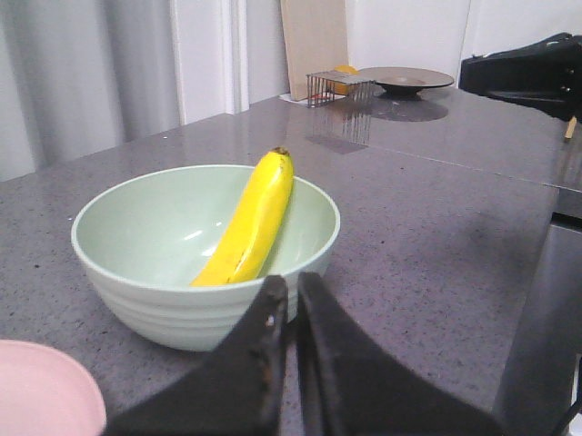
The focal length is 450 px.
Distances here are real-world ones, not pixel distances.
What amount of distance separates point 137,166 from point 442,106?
2.394 ft

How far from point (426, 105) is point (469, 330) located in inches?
31.20

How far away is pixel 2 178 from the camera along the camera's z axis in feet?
2.097

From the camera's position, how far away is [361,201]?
1.942 feet

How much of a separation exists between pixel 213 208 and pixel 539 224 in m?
0.395

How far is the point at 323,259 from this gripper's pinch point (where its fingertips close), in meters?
0.191

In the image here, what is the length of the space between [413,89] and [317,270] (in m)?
0.888

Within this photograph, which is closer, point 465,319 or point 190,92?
point 465,319

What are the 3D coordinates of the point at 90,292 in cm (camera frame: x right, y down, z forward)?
(-17.7, 8.2, 39.8)

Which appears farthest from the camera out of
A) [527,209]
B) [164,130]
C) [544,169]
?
[164,130]

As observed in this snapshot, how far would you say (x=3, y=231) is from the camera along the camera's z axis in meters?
0.487

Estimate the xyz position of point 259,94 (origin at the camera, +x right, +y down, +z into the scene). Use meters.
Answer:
(-0.073, -0.241, 1.027)

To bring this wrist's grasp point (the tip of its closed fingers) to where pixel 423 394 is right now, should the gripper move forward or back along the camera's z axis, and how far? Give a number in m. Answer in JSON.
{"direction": "back", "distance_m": 0.055}

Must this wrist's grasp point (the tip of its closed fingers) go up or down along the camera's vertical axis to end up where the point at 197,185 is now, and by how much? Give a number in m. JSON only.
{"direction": "up", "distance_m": 0.047}

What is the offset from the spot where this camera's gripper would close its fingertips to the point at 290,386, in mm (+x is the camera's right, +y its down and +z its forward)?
(0, 97, 197)

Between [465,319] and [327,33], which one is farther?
[327,33]

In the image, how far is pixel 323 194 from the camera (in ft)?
1.221

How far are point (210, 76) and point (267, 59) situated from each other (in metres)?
0.181

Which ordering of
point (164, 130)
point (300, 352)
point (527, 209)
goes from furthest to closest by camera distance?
point (164, 130) → point (527, 209) → point (300, 352)

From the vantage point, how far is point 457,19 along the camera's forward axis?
1069 millimetres

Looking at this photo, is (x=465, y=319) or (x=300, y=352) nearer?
(x=300, y=352)

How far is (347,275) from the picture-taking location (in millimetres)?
438

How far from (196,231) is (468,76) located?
0.271 m

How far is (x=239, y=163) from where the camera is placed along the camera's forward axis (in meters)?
0.698

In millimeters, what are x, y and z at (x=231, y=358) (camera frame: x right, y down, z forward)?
(-10, 25, 72)

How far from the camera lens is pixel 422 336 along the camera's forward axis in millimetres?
363

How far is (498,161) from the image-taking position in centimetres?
74.2
